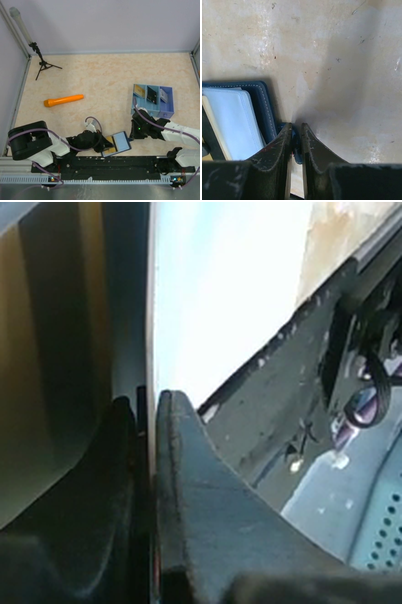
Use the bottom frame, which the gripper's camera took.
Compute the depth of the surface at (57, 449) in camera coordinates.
13.8 centimeters.

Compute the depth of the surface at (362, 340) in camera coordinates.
36.7 centimeters.

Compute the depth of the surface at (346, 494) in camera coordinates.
59.7 centimeters.

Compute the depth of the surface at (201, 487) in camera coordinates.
9.7 centimeters.

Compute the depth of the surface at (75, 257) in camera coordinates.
12.1 centimeters.

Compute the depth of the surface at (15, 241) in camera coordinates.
10.4 centimeters.

